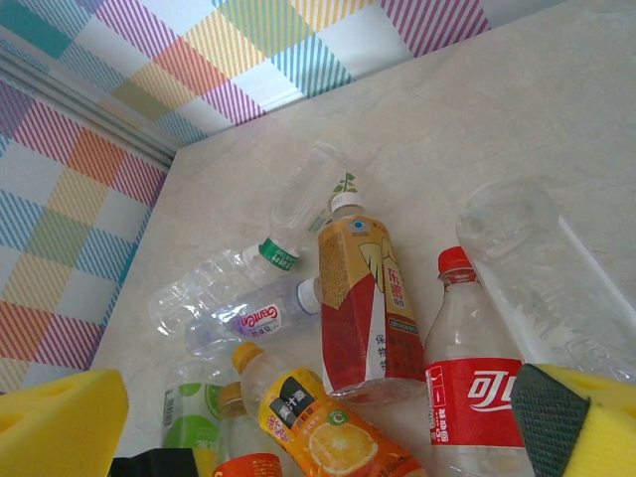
After a left-right flip of the picture, where would the red-labelled cola bottle at pixel column 477, row 389 sit relative to the red-and-gold bottle at pixel column 363, row 309: right or left? Return JSON.

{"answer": "left"}

After rotating this photo by 180 degrees, is the red-and-gold bottle at pixel column 363, row 309 to the right or left of the red-labelled cola bottle at pixel column 477, row 389? Return JSON.

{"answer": "right"}

